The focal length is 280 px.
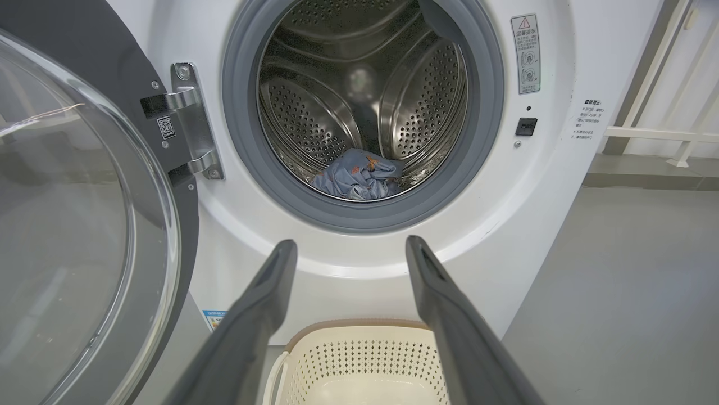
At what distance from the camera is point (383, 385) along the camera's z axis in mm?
489

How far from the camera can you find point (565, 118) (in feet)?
1.00

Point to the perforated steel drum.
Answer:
(314, 112)

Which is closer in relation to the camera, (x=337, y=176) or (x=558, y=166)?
(x=558, y=166)

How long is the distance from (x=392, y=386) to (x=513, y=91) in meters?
0.50

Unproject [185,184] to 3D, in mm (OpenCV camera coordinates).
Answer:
(-188, -15, 298)

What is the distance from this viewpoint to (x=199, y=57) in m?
0.28

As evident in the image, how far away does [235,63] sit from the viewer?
0.940 feet

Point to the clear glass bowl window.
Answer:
[84,224]

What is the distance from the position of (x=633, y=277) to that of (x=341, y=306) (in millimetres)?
814

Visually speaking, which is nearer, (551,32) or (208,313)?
(551,32)

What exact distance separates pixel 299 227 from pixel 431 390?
1.213 feet

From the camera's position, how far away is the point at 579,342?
55.4 cm

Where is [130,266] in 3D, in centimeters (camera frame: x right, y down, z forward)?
(-20.5, 6.2, 24.2)

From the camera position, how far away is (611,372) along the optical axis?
0.50 m

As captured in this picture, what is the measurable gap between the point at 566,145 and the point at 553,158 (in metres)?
0.02

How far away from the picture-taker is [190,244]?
31.4 cm

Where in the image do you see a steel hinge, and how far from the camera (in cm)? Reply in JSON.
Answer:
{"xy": [191, 121], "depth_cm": 30.6}

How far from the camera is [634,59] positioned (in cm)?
27.0
